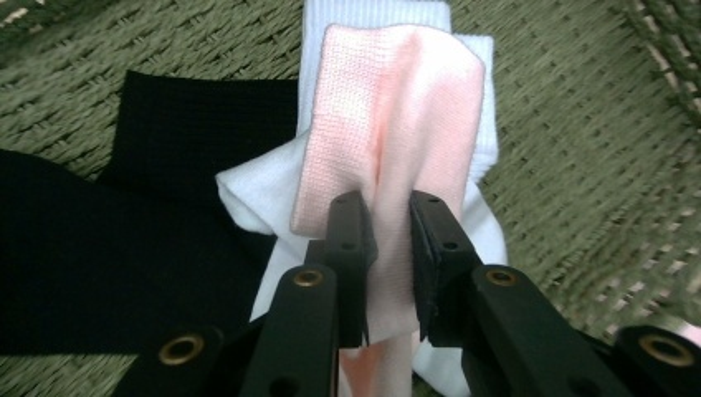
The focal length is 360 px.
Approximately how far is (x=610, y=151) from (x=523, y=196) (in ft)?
0.216

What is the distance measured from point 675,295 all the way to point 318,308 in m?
0.156

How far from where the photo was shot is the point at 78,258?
14.0 cm

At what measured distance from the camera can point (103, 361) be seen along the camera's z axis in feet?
0.498

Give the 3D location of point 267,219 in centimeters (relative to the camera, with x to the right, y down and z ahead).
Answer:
(-3.4, 0.8, 14.4)

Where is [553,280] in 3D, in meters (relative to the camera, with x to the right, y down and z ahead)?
(0.112, 0.045, 0.197)

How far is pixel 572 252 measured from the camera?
0.201 meters

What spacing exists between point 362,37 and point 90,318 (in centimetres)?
15.1

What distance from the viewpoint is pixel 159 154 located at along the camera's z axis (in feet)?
0.497

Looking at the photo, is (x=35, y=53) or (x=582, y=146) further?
(x=582, y=146)

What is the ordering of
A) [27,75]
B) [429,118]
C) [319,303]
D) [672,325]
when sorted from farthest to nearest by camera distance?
[27,75]
[672,325]
[429,118]
[319,303]

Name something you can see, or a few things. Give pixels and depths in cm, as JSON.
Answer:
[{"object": "pink sock", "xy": [397, 124], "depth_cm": 9.5}, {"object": "black sock", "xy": [124, 240], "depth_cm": 13.5}, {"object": "white socks", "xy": [248, 194], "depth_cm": 14.4}]

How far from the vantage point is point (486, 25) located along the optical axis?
0.652 feet

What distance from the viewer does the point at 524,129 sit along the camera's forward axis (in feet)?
0.655

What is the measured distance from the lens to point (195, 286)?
147 mm

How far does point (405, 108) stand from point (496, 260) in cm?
11.3

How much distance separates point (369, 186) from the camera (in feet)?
0.326

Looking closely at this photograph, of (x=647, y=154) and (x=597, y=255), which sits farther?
(x=647, y=154)
